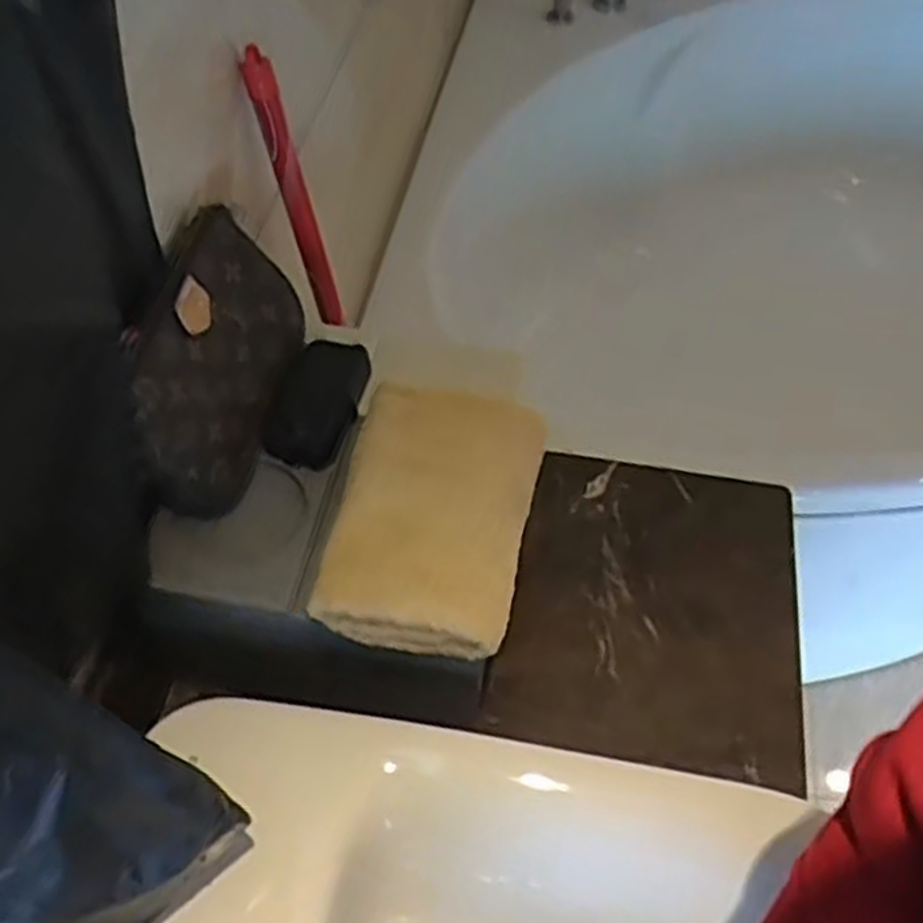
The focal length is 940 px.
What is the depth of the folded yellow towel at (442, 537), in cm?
60.2
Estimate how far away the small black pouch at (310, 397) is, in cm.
68.1
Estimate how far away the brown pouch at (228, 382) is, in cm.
64.1
